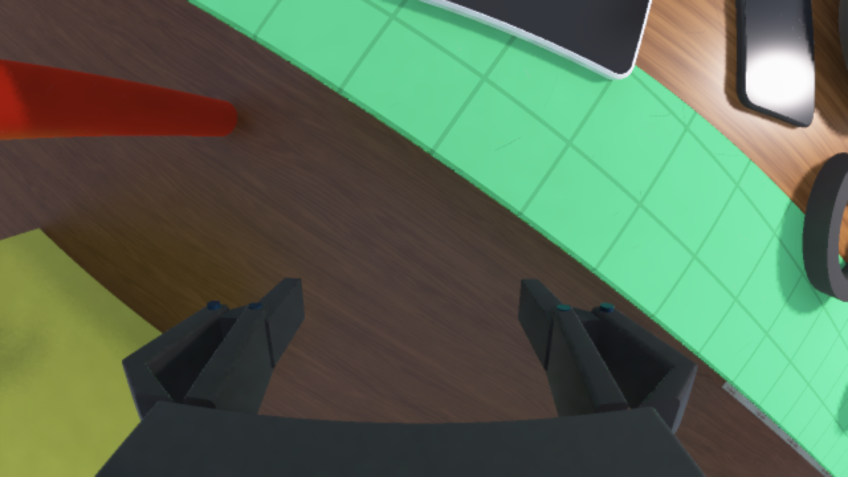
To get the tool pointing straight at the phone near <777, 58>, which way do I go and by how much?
The move is 0.214 m right and 0.123 m up.
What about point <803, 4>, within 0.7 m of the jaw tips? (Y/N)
Y
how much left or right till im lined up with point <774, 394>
Estimate: 0.275 m right.
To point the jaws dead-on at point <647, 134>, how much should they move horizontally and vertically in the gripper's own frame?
Slide 0.118 m right and 0.068 m up.
